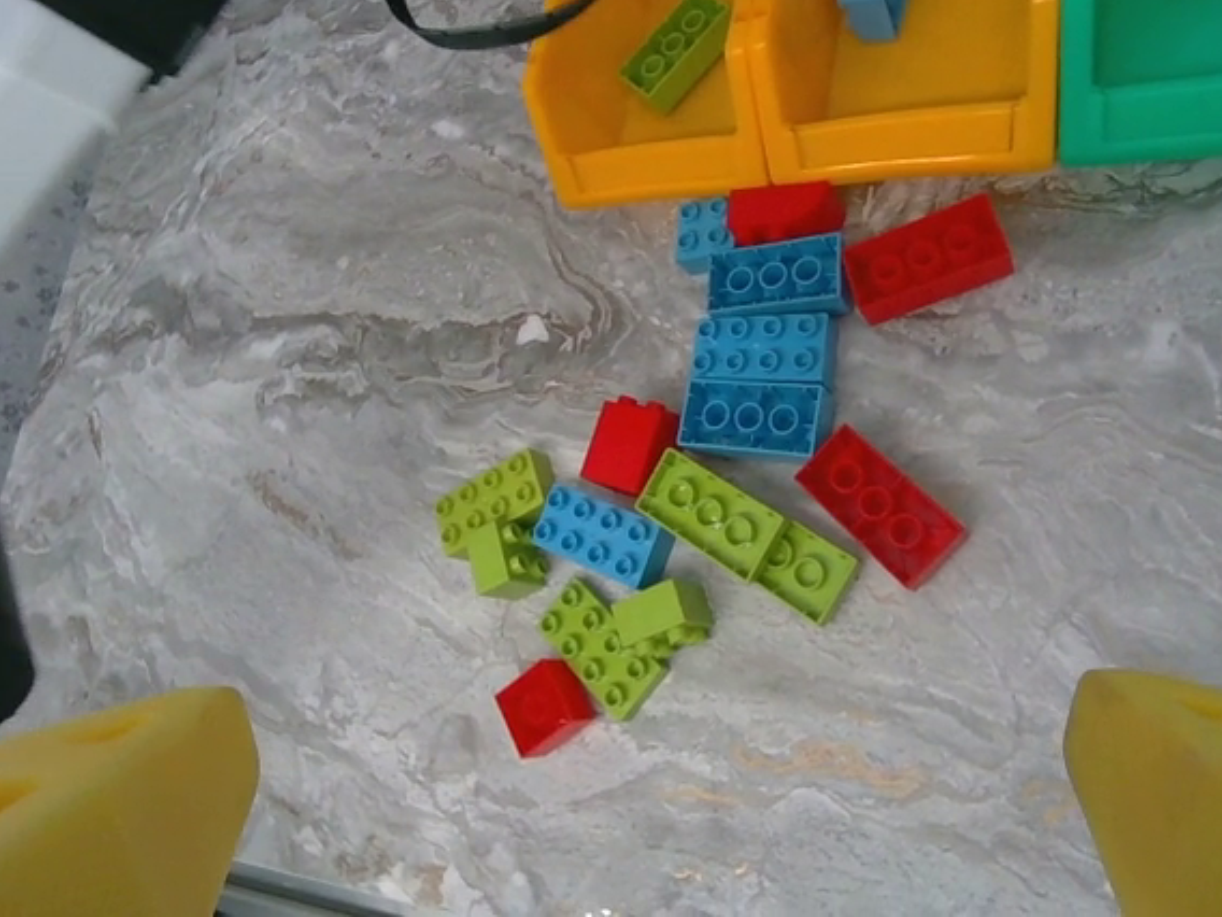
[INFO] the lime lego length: 0.06 m
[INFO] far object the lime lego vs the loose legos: The lime lego
